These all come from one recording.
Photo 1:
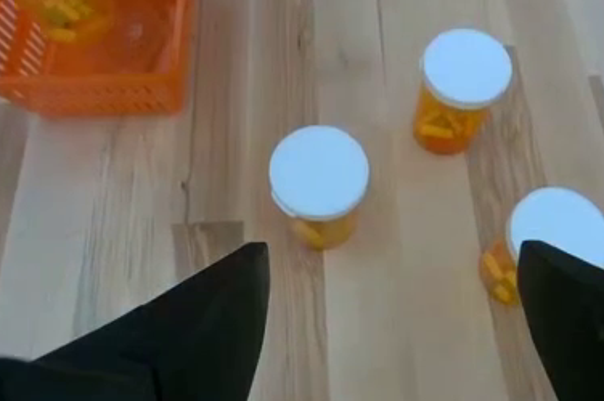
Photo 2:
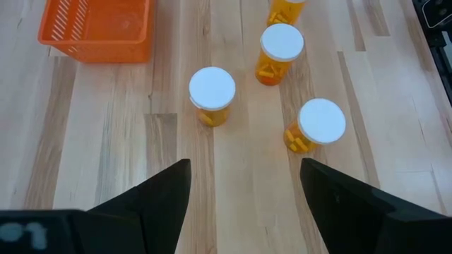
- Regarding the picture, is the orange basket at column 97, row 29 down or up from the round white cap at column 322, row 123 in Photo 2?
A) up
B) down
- A
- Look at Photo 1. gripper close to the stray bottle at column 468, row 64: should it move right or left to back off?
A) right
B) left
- B
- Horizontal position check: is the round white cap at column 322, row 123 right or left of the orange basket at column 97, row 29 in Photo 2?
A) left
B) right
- B
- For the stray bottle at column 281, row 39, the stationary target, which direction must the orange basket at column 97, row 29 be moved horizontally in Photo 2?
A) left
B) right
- B
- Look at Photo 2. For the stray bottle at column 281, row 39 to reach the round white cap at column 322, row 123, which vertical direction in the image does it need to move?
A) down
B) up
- A
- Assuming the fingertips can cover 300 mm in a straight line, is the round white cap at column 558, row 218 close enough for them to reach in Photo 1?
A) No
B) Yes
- B
